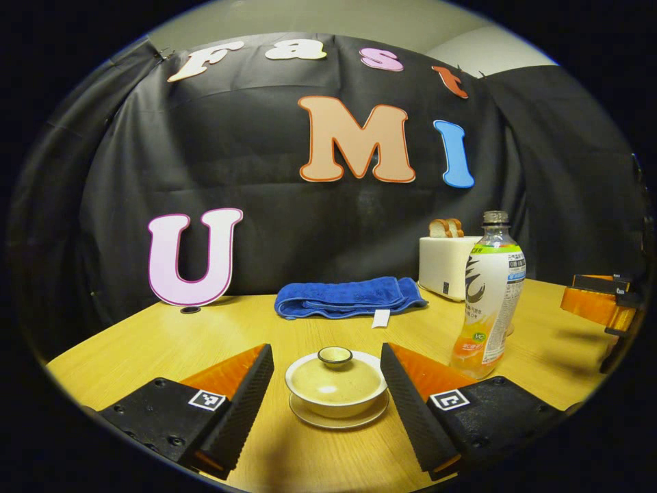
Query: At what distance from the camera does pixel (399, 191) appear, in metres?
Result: 0.588 m.
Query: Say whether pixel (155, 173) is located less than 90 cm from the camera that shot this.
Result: Yes.
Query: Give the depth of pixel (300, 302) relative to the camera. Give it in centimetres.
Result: 43.9 cm.
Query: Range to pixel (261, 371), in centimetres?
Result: 10.7 cm.
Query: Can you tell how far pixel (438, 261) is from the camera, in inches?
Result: 18.9 in.
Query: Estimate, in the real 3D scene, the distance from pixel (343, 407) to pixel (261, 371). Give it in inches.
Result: 2.4 in.
